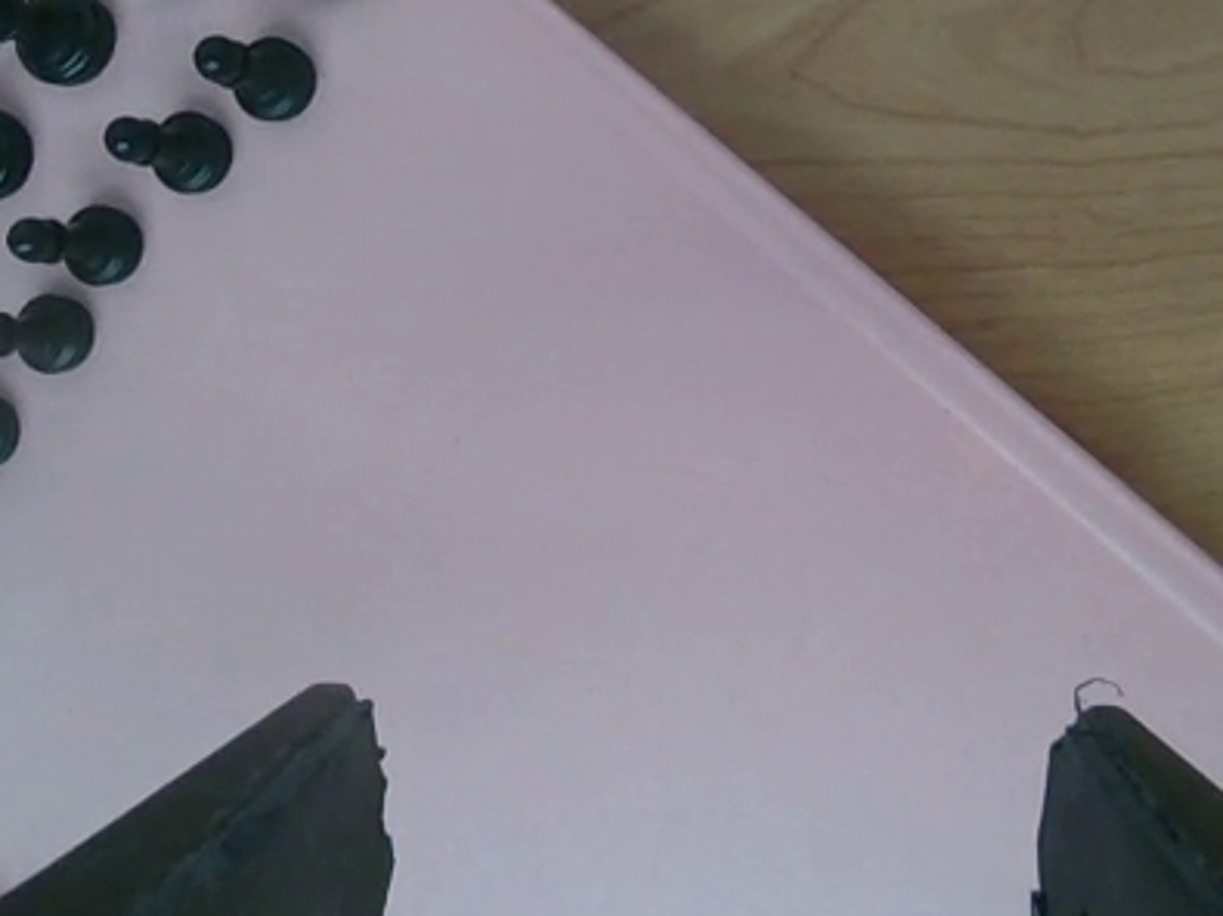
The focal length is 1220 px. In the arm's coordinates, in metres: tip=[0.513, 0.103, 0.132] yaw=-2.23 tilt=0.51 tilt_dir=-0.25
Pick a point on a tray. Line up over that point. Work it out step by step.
Tray: pixel (493, 416)
Spot straight below the gripper: (874, 541)
Offset right in the picture ≈ -0.069 m
Offset up in the picture ≈ 0.020 m
Picture right, in the arm's axes = (cos(yaw), sin(yaw)) = (cos(-2.23), sin(-2.23)) = (-0.612, -0.790)
Picture up, in the arm's axes = (-sin(yaw), cos(yaw)) = (0.790, -0.612)
Move = offset right * picture right + offset up * picture up = -0.069 * (-0.612, -0.790) + 0.020 * (0.790, -0.612) = (0.058, 0.042) m
Target = tip + move = (0.513, 0.103) + (0.058, 0.042) = (0.571, 0.145) m
Distance to move = sqrt(0.058^2 + 0.042^2) = 0.072 m
Lined up before moving (within 0.02 m)? 0.072 >= 0.02, so no
